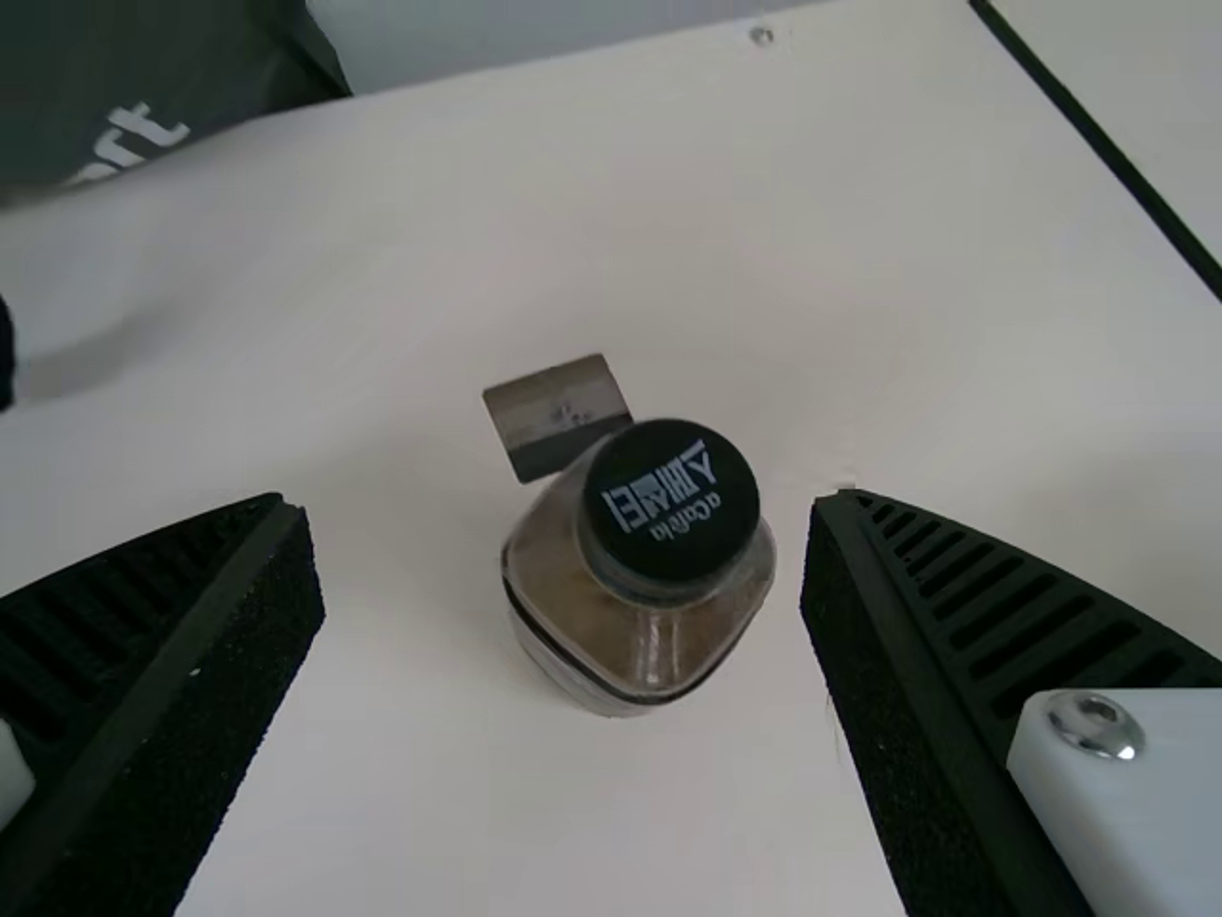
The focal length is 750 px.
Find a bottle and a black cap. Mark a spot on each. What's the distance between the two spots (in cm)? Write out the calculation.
Bottle: at (638, 564), depth ≈ 15.3 cm
Black cap: at (673, 495), depth ≈ 16.1 cm
Gap in the image plane ≈ 1.6 cm
Depth gap = 16.1 - 15.3 = 0.8 cm
Straight-line distance = √(gap in the image plane² + depth gap²) = √(1.6² + 0.8²) = 1.8 cm
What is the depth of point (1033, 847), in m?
0.06
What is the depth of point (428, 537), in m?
0.32
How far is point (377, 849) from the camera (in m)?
0.27
